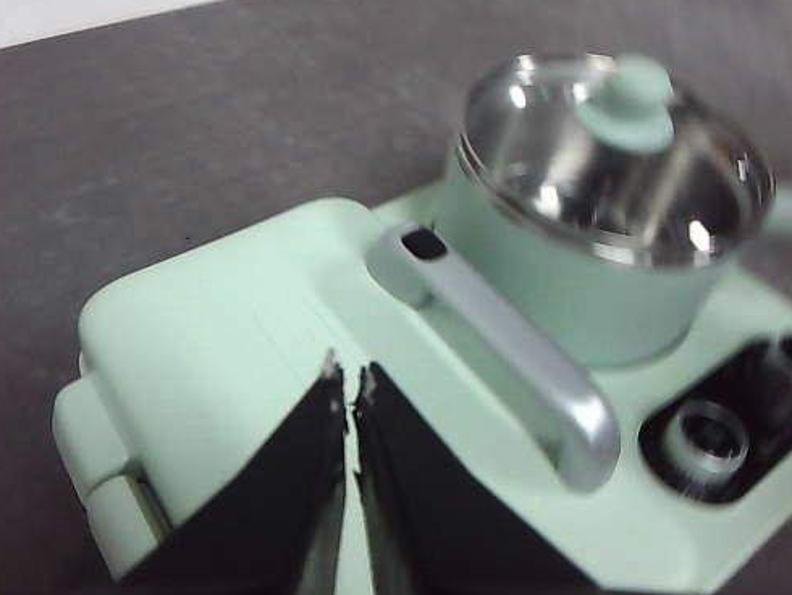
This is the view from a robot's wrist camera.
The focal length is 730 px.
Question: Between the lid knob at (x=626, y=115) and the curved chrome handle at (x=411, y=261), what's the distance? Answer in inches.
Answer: It comes to 5.2 inches.

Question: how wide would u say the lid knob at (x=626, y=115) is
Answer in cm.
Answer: Best guess: 4.6 centimeters.

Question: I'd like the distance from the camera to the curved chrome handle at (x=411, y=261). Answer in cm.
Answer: 33.4 centimeters, roughly.

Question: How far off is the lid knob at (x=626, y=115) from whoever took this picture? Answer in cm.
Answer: Maybe 36.1 centimeters.

